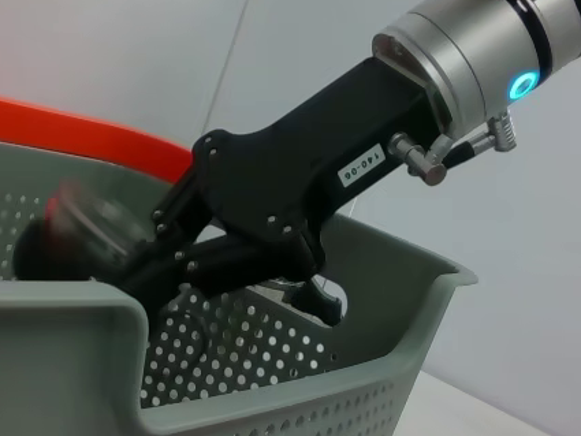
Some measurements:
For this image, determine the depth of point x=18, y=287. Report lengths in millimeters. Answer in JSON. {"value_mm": 157}
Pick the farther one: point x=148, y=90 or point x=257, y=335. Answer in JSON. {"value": "point x=148, y=90"}
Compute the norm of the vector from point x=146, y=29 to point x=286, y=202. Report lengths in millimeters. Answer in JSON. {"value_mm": 274}
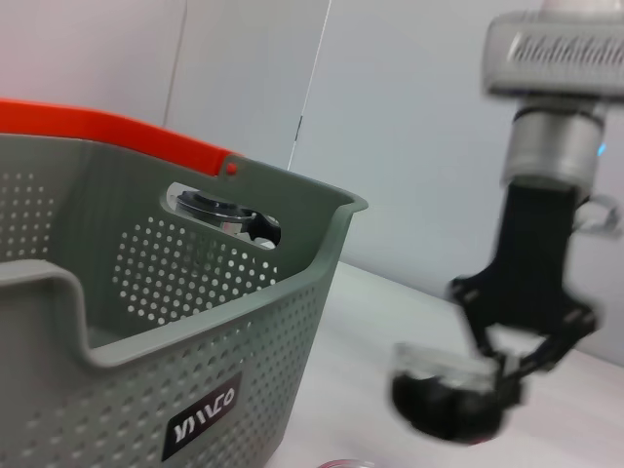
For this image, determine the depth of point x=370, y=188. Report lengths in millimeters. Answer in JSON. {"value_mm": 972}
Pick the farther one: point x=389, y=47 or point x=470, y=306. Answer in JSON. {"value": "point x=389, y=47"}
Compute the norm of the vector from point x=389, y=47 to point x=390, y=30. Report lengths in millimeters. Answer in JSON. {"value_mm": 24}
